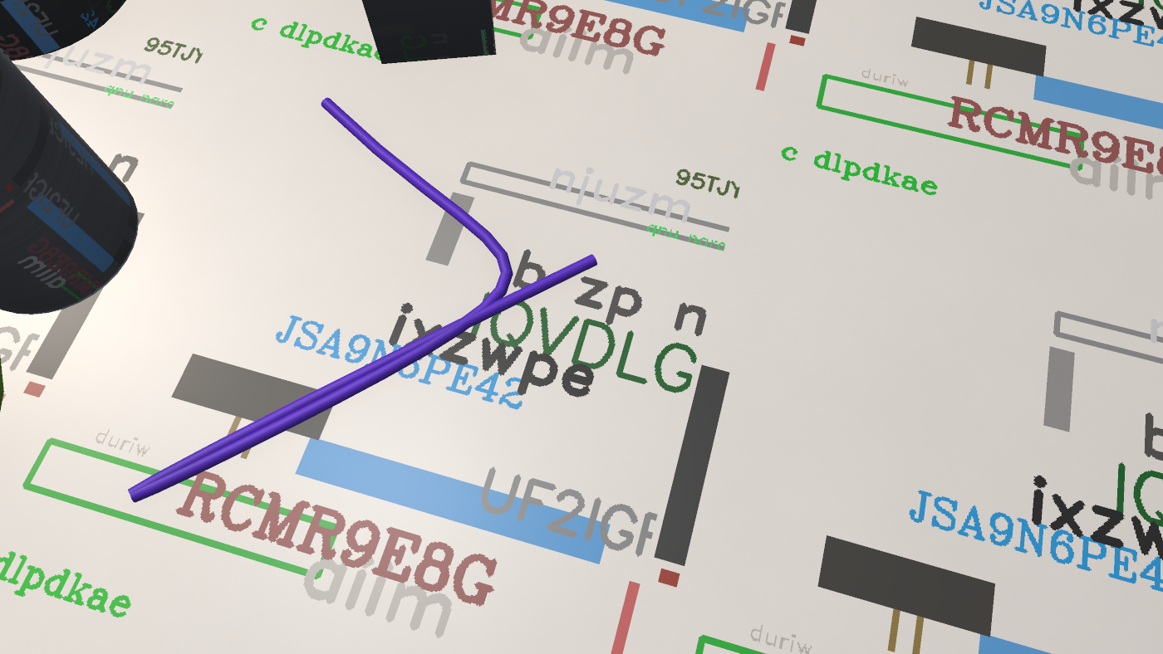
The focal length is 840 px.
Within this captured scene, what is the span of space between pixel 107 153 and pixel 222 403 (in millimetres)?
100

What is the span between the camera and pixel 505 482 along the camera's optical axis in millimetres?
237

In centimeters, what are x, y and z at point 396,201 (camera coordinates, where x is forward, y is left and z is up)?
(27.1, 6.0, 4.1)

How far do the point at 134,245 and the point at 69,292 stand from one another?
0.03 metres

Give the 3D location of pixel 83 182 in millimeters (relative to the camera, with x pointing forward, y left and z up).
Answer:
(232, 138, 40)

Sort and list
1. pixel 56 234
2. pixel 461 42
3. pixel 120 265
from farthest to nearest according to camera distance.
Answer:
1. pixel 461 42
2. pixel 120 265
3. pixel 56 234

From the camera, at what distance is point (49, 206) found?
221mm

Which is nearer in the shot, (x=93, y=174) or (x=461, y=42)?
(x=93, y=174)

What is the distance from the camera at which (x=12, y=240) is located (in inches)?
8.60

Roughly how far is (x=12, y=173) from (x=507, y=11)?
166mm

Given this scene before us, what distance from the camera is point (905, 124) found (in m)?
0.28

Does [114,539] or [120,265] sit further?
[120,265]

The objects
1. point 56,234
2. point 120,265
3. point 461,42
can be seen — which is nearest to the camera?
point 56,234

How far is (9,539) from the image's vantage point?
9.02 inches

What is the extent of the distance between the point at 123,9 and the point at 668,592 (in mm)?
273

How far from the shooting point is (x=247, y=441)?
23.6 centimetres

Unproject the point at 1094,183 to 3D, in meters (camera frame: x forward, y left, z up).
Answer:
(0.276, -0.169, 0.047)

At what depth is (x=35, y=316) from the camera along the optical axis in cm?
25.4

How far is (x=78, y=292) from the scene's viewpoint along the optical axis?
0.814 feet

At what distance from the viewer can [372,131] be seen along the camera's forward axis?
0.922 feet

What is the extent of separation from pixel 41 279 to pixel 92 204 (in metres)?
0.03

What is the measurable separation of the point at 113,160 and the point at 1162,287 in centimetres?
33.8
